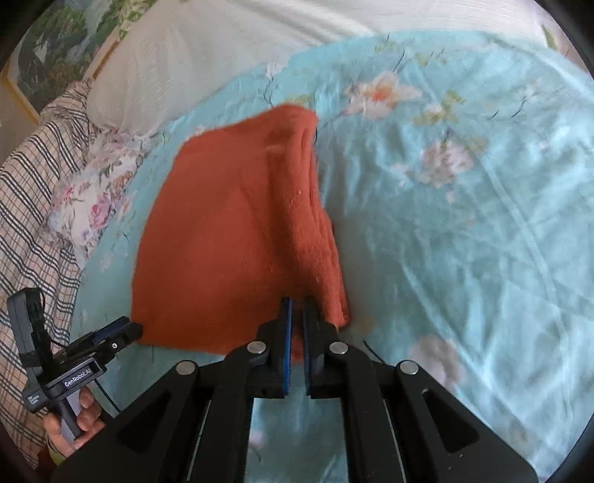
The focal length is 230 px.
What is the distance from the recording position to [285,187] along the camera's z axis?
164 mm

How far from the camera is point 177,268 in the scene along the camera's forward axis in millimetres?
188

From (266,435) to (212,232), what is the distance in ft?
0.534

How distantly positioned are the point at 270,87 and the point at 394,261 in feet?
1.346

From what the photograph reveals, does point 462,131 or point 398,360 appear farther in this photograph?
point 462,131

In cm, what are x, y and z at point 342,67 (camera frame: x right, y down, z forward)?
(8.3, -30.4, 29.8)

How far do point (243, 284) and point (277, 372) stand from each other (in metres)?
0.088

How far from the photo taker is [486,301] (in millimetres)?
82

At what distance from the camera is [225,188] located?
205 mm

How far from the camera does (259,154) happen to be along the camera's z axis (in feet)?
0.710

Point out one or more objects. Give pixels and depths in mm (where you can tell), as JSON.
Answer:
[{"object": "plaid blanket", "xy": [26, 207]}, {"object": "garment", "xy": [237, 237], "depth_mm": 170}, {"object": "pink floral cloth", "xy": [92, 193]}]

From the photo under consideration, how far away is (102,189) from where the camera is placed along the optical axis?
482 millimetres

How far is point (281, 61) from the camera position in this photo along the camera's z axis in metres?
0.384

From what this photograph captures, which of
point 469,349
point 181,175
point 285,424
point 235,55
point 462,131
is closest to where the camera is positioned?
point 469,349

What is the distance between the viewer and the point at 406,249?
0.410ft

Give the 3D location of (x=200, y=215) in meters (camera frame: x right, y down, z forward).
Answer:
(-0.090, -0.029, 0.206)

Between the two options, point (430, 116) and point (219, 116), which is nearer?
point (430, 116)

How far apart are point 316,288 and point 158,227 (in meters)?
0.217
